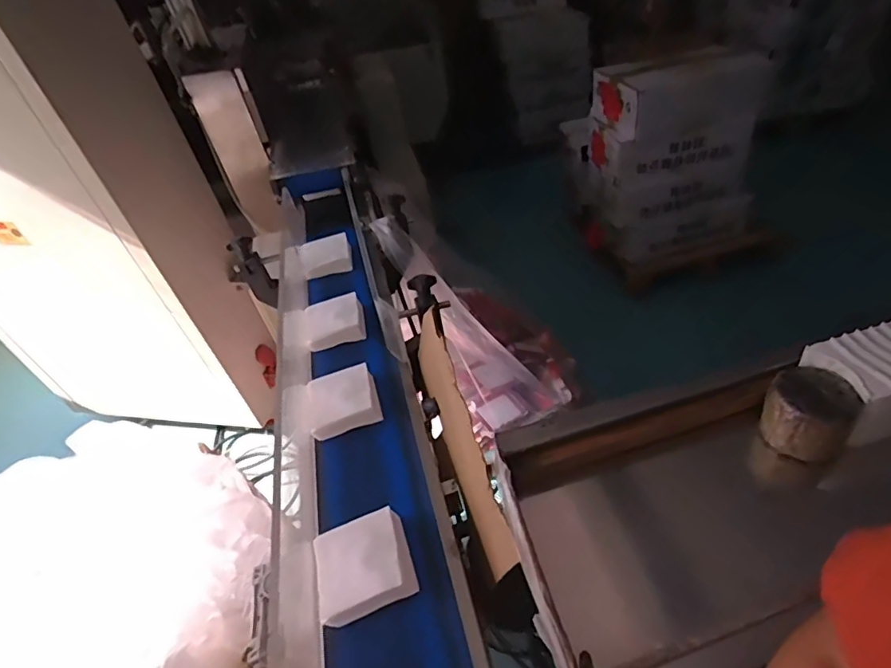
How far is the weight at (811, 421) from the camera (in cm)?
61.4
